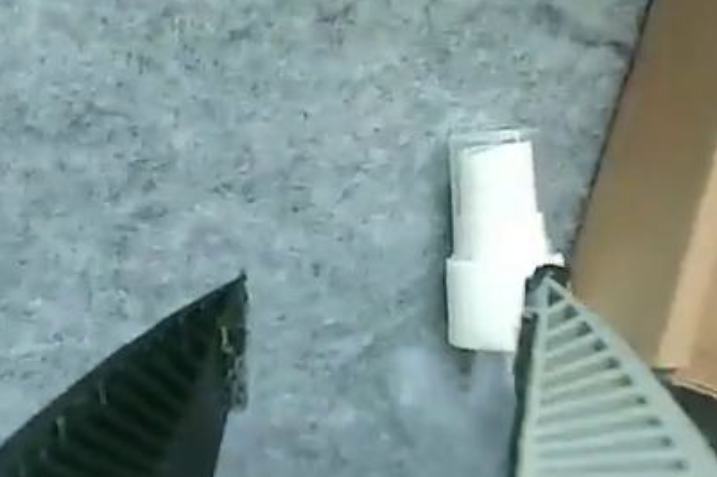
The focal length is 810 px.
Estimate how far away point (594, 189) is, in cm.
16.5
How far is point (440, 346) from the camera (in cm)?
16.8
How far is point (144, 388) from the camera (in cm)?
10.6
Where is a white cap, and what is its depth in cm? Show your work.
Pixel: (499, 225)
Endpoints: (499, 131), (499, 350)
Apparent size = 350 - 131 = 219 px
Real size: about 4.5 cm
Depth = focal length * real size / apparent size = 810 * 4.5 / 219 = 16.6 cm
